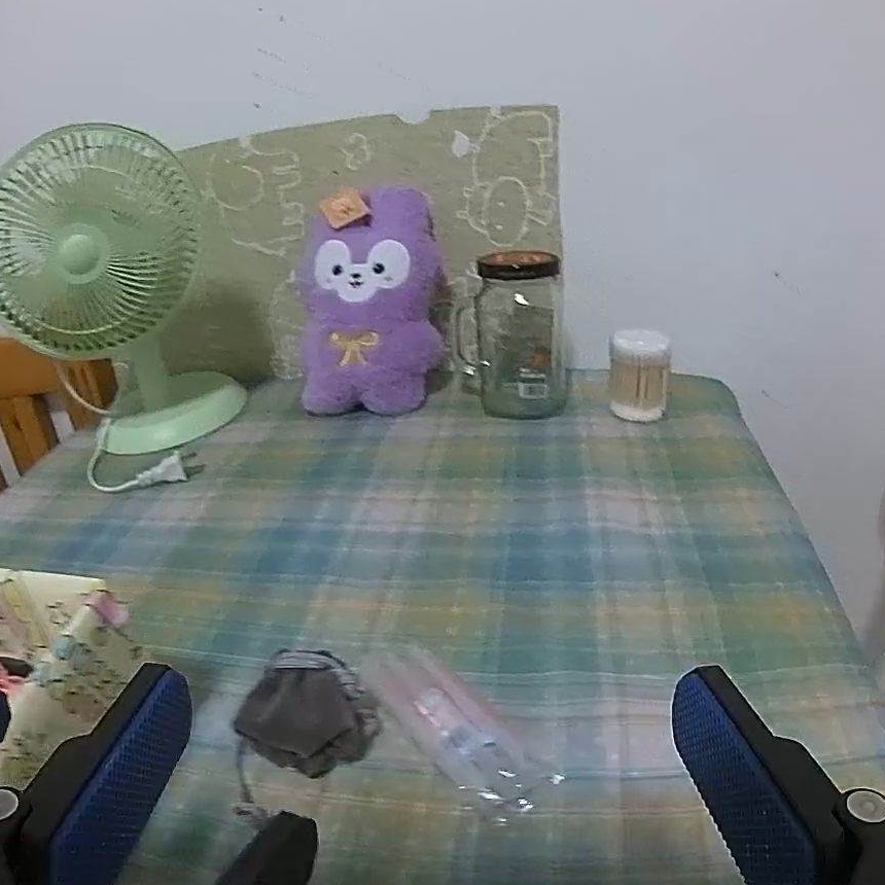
After the wrist spins the camera half a turn around its viewing axis, where would the green desk fan @ (89, 233) be relative to the purple plush toy @ (369, 279): right or left?
=> Right.
With a barrier placed midway between the purple plush toy @ (369, 279) and the green desk fan @ (89, 233), which side of it in the image, left or right, would the arm reach to grab the green desk fan @ (89, 233)?
=> Left.
